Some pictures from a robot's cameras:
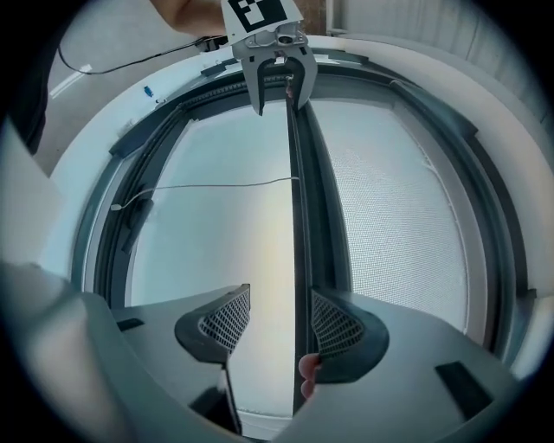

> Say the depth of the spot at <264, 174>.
23.2 cm
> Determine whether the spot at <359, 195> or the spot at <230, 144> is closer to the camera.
the spot at <359, 195>
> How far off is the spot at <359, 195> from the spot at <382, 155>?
13.3 cm
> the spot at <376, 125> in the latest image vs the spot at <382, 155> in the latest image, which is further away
the spot at <376, 125> in the latest image
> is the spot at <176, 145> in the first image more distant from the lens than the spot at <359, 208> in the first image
yes
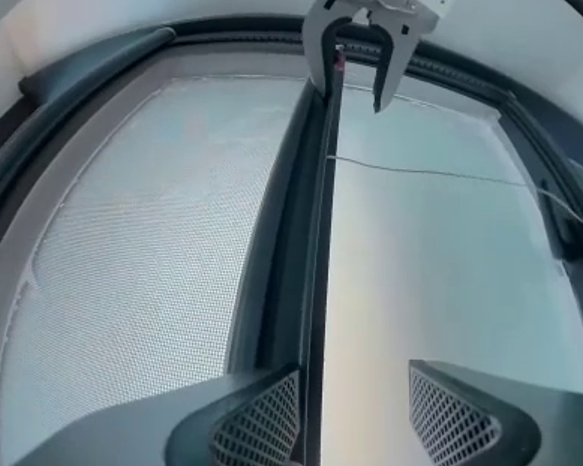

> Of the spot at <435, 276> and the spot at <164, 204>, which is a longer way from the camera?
the spot at <164, 204>
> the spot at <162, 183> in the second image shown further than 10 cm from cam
yes
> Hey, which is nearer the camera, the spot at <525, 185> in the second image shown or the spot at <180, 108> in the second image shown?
the spot at <525, 185> in the second image shown
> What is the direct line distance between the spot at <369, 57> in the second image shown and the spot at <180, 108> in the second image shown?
35.8 cm
